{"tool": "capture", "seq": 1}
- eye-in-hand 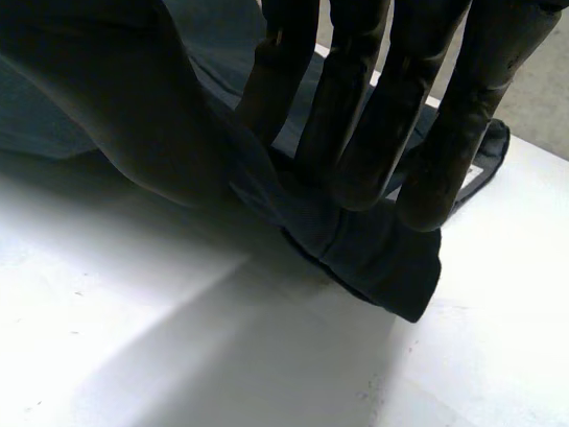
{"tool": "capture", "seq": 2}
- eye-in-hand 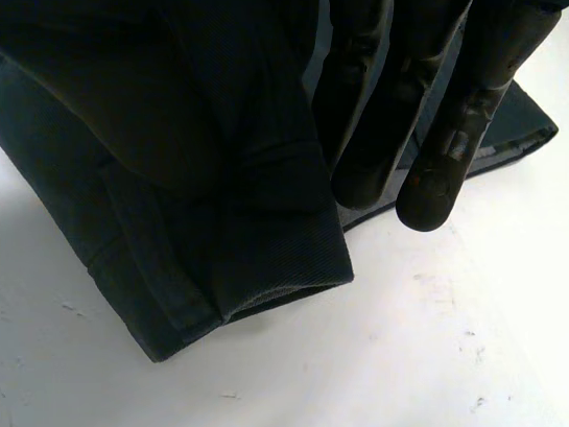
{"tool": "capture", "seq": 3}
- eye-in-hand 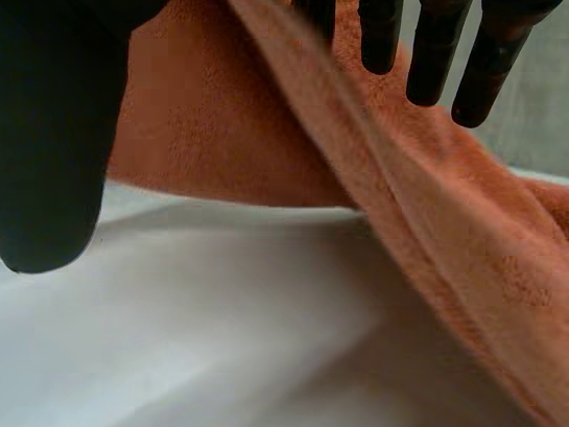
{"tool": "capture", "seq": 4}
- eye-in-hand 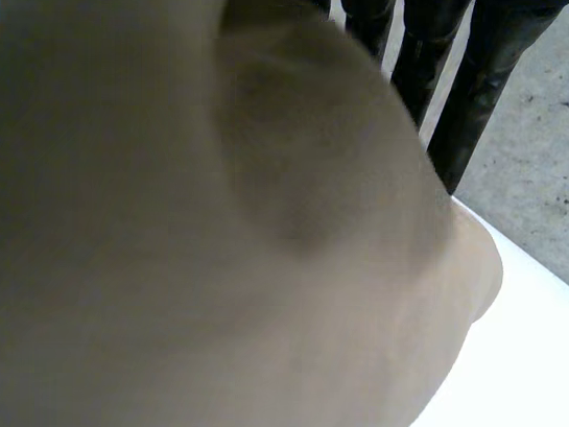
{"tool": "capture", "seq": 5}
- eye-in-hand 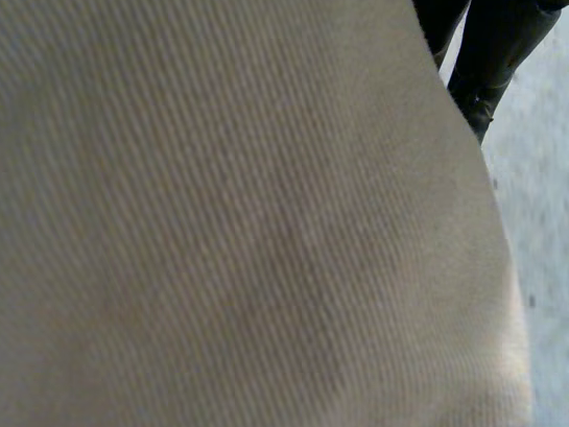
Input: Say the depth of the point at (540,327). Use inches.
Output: 16.3 inches
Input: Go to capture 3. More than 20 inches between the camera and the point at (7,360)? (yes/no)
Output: no
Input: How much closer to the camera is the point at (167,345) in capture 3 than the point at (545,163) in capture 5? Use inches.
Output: 7.3 inches
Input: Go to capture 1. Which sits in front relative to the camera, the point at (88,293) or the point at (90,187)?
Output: the point at (88,293)
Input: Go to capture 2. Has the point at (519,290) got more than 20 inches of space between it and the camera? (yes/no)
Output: no
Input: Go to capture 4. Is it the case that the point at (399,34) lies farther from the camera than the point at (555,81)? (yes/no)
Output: yes
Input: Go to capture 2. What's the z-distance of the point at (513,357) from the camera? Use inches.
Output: 9.1 inches
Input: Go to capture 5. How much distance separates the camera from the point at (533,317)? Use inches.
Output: 16.4 inches
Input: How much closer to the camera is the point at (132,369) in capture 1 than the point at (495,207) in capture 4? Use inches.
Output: 15.2 inches
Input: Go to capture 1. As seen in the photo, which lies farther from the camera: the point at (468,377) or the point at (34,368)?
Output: the point at (468,377)
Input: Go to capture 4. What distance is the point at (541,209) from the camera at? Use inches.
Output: 19.8 inches
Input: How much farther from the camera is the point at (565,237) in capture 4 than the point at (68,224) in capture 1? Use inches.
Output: 11.8 inches
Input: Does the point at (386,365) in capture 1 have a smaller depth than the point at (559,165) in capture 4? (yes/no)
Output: yes
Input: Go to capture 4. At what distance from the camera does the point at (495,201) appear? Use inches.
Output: 20.9 inches
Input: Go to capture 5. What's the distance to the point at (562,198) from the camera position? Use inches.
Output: 17.5 inches
